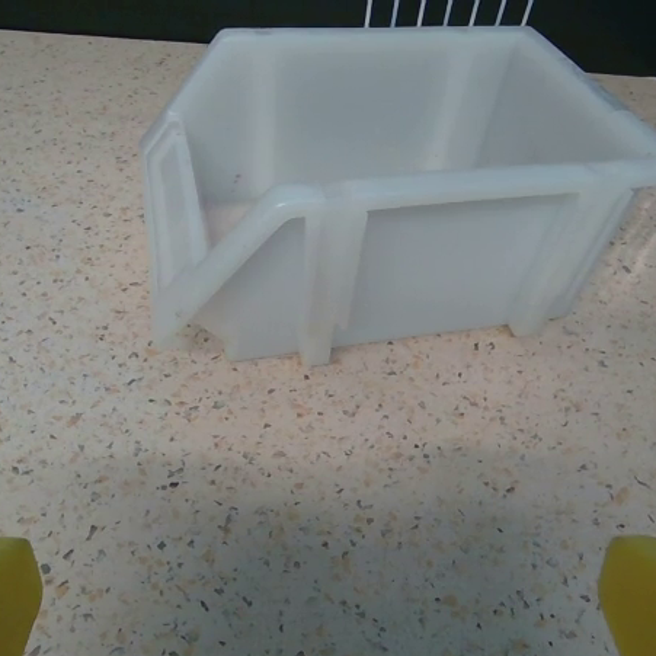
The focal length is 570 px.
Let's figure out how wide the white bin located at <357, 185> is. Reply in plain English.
The white bin located at <357, 185> measures 17.7 cm across.
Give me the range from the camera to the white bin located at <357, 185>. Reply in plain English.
The camera sees the white bin located at <357, 185> at a depth of 16.3 cm.
